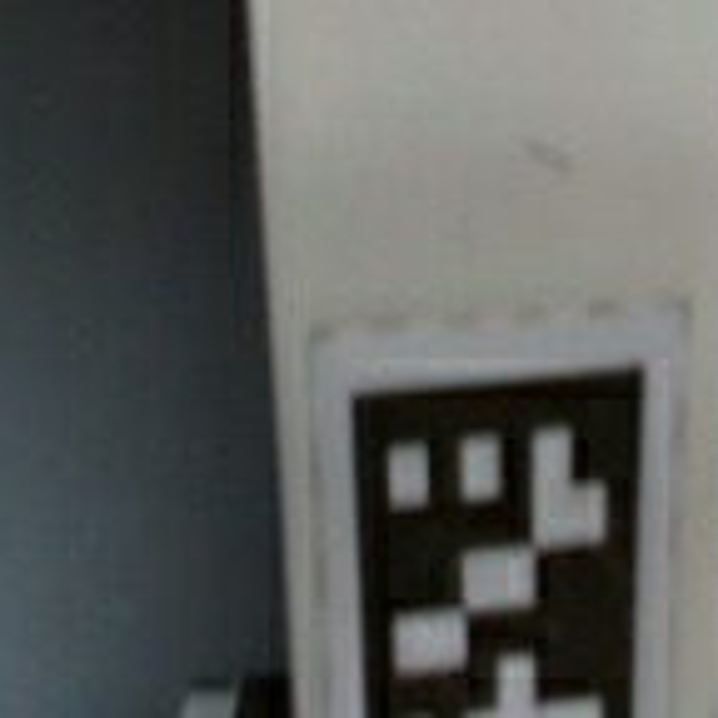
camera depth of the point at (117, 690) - 28cm.
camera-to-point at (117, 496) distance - 27cm.
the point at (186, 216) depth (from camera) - 26cm.
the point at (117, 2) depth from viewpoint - 25cm.
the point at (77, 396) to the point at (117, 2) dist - 7cm.
